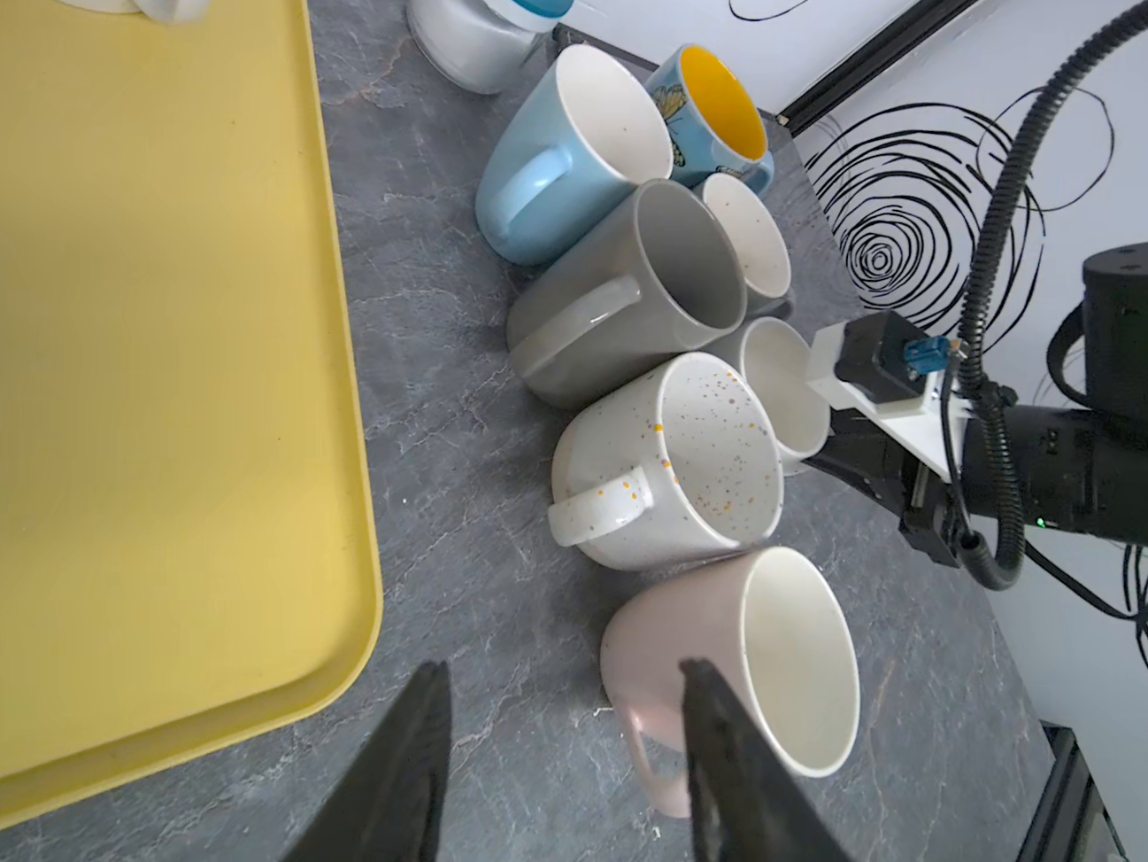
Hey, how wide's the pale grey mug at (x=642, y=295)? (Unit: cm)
approximately 7.2 centimeters
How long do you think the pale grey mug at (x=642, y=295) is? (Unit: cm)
approximately 13.2 centimeters
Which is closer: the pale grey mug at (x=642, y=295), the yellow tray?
the yellow tray
